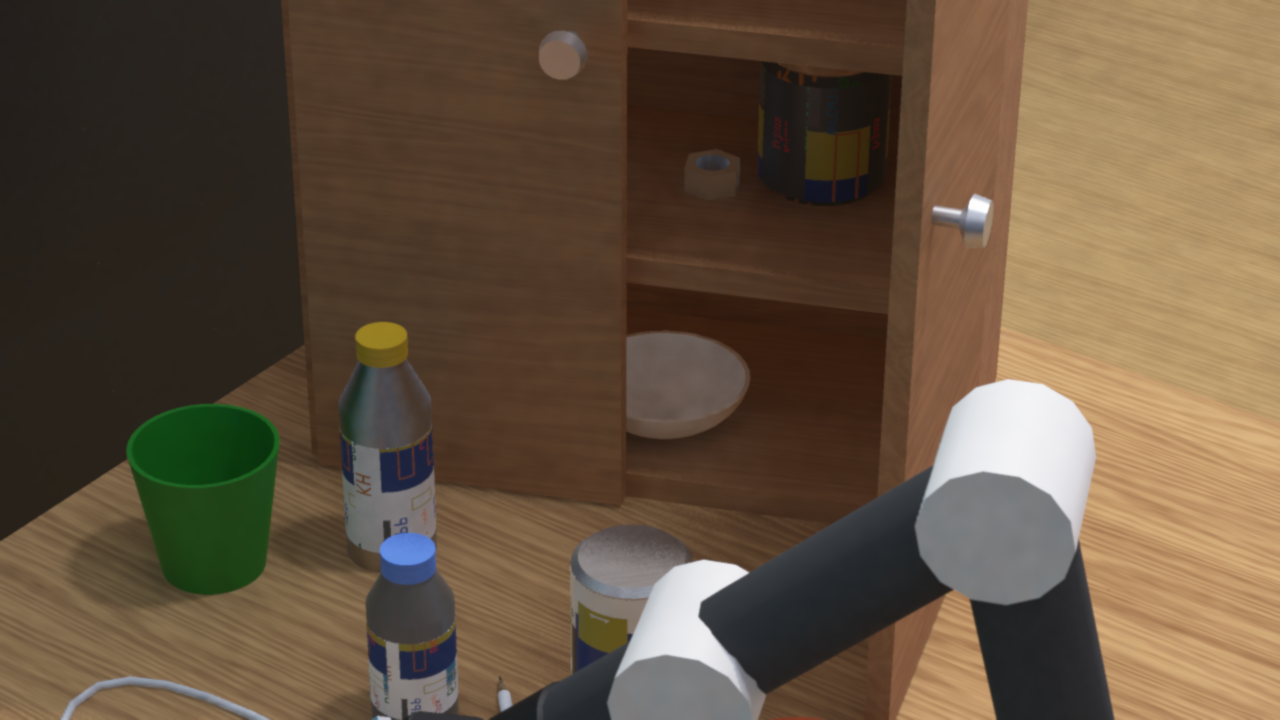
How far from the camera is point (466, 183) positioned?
1.671 metres

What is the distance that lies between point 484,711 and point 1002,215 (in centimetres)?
45.9

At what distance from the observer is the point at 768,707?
160.5cm

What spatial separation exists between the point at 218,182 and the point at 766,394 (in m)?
0.485

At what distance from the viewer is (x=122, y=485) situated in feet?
5.870

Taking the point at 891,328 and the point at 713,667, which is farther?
the point at 891,328

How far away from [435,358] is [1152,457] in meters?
0.466

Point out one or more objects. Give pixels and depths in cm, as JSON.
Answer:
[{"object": "bottle", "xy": [411, 632], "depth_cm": 153.8}, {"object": "nut", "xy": [712, 174], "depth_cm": 174.3}]

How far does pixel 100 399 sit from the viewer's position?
2.056m

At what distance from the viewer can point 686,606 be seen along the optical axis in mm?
1176

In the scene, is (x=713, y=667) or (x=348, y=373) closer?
(x=713, y=667)

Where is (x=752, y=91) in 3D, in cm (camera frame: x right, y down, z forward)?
(7.3, -17.4, 183.5)

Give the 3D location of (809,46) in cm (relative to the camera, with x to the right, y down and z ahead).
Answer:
(9.5, -17.6, 159.1)

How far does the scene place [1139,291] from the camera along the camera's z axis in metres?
3.747

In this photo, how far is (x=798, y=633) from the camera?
1.144 m

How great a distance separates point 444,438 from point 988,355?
1.144ft

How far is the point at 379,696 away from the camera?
1.571 m

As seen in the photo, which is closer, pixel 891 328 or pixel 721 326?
pixel 891 328
